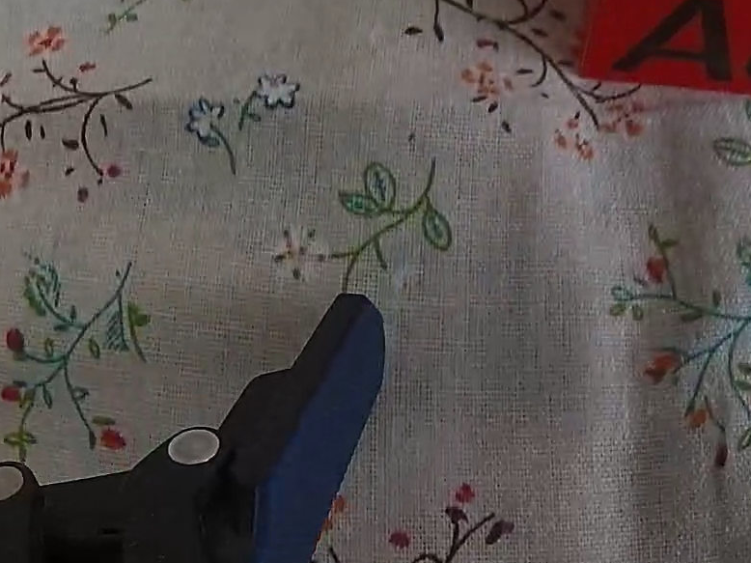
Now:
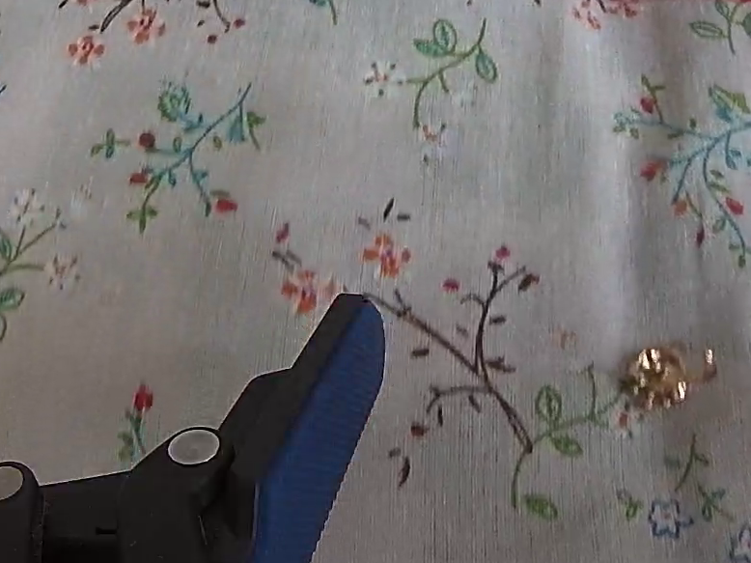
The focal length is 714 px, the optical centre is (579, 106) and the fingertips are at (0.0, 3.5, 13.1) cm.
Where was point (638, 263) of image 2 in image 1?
[640, 494]
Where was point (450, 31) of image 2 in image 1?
[387, 178]
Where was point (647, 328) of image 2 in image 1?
out of view
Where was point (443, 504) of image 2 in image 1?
out of view
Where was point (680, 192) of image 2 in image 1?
[696, 398]
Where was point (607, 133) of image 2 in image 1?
[601, 315]
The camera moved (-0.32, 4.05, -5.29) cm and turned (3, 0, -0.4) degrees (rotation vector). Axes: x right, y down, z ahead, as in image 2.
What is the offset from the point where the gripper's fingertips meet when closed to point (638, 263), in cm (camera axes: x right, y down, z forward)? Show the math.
In image 1: (640, 494)
Lens distortion: too large to triangulate
Depth by eye ≈ 16.4 cm
Right of the camera = (x - centre x) * depth / focal length = (638 - 579) * 16.4 / 714 = 1.4 cm
Down from the camera = (y - centre y) * depth / focal length = (263 - 106) * 16.4 / 714 = 3.6 cm
Offset = (right, down, depth) - fingertips = (1.4, 3.6, 16.4) - (0.0, 3.5, 13.1) = (1.4, 0.1, 3.3) cm
Would closing now pinch that exact spot? no
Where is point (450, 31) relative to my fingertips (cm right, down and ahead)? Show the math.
In image 1: (387, 178)
Lens distortion: small
Without the rotation = (387, 178) rotated by (-3, 0, 0.4) degrees = (385, 215)
Shift in y = 215 - 31 = 184 px
Pixels from centre = 215 - 106 = 109 px
Depth = (focal length * move down - pixels from centre * move ahead) / shift = (714 * 4.05 - 109 * (-5.29)) / 184 = (2891.7 - (-576.61)) / 184 = 3468.31 / 184 = 18.8 cm
Right of the camera = (x - centre x) * depth / focal length = (450 - 579) * 18.8 / 714 = -3.4 cm
Down from the camera = (y - centre y) * depth / focal length = (31 - 106) * 18.8 / 714 = -2.0 cm
Offset = (right, down, depth) - fingertips = (-3.4, -2.0, 18.8) - (0.0, 3.5, 13.1) = (-3.4, -5.5, 5.7) cm
Would closing now pinch that exact spot? no
